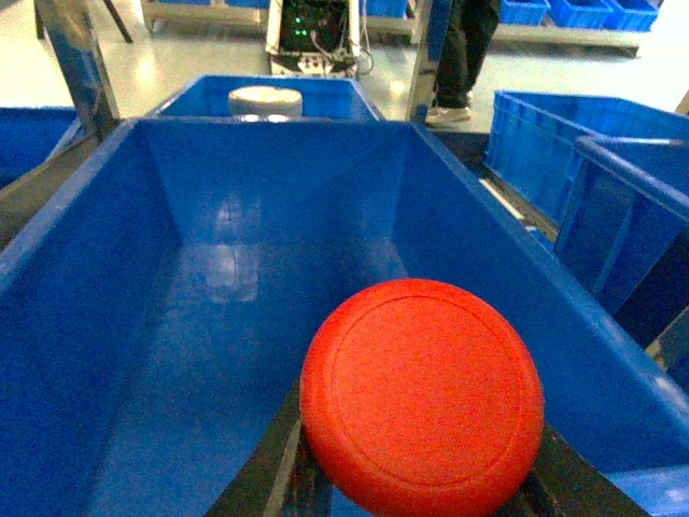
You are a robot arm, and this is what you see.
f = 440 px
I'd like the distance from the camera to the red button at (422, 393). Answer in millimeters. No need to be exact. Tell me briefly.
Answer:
The depth of the red button at (422, 393) is 64 mm.
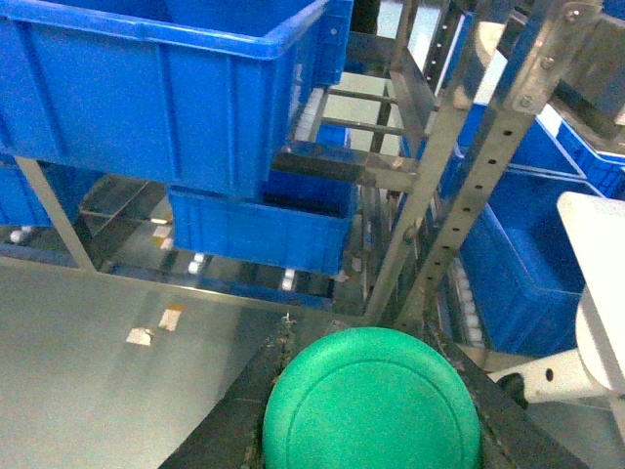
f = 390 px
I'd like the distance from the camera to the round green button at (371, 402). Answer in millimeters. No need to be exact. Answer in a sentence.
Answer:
The depth of the round green button at (371, 402) is 67 mm.
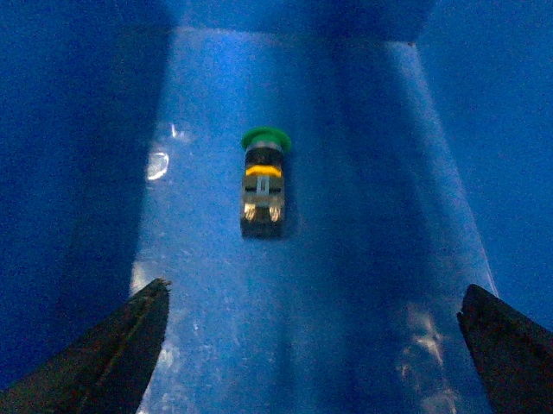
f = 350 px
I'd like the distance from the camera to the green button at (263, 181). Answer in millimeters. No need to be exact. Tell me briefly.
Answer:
The depth of the green button at (263, 181) is 245 mm.
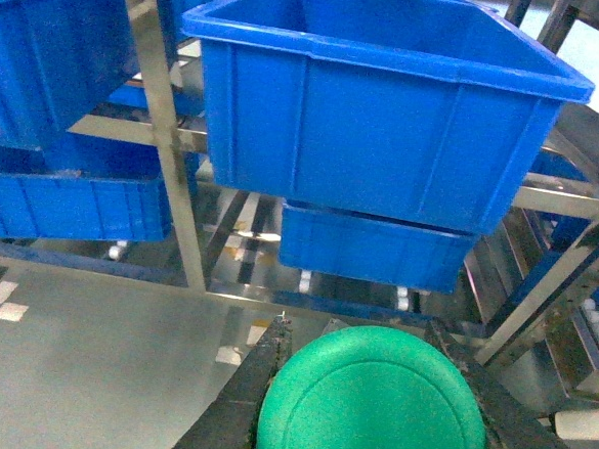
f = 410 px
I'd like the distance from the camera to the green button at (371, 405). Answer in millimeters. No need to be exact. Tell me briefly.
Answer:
The depth of the green button at (371, 405) is 66 mm.
